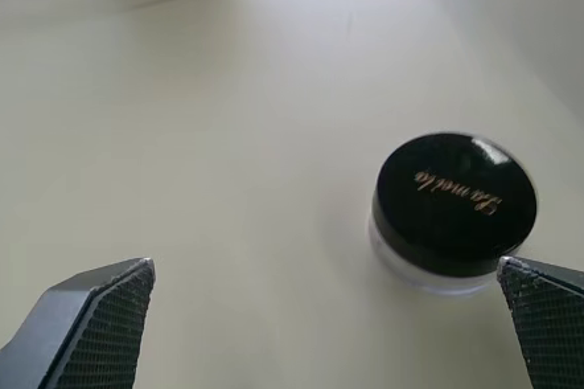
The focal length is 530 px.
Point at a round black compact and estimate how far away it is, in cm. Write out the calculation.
Position in the image: (455, 208)
Edge pixels: (396, 272), (498, 147)
Size in the image = sqrt((498 - 396)^2 + (272 - 147)^2) = 161 px
Physical size ≈ 5.4 cm
Depth = focal length * physical size / size in the image = 530 * 5.4 / 161 = 17.8 cm
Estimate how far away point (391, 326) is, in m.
0.171
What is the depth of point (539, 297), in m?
0.088
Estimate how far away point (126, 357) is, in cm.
8.5
